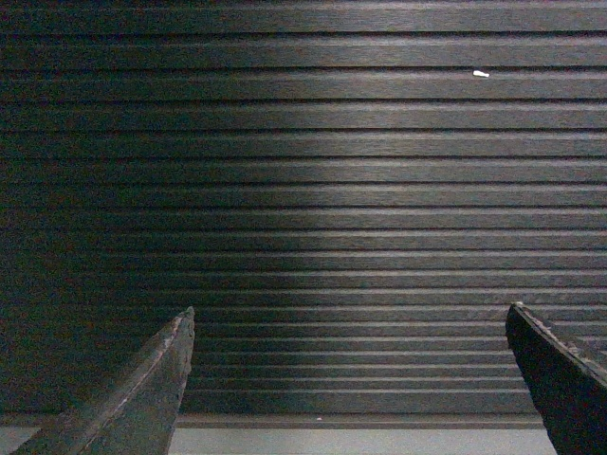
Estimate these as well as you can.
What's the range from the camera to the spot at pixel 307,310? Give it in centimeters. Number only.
38.3
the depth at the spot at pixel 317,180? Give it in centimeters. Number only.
30.7
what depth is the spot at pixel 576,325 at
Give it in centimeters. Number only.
38.0
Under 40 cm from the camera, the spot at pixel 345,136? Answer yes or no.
yes
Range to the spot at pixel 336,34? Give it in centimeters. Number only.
25.8
